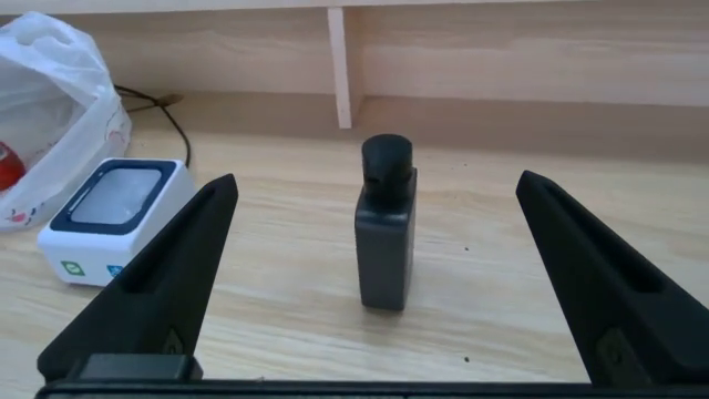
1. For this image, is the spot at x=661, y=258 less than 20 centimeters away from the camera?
No.
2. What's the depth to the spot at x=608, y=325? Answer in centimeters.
Around 7.7 centimeters.
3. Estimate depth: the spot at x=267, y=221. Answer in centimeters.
Around 36.8 centimeters.
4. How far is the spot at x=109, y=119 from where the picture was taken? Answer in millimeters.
Around 409 millimeters.
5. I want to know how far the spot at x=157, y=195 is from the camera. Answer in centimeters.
Around 31.4 centimeters.
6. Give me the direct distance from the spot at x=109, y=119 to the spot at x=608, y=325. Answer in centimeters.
Around 48.5 centimeters.
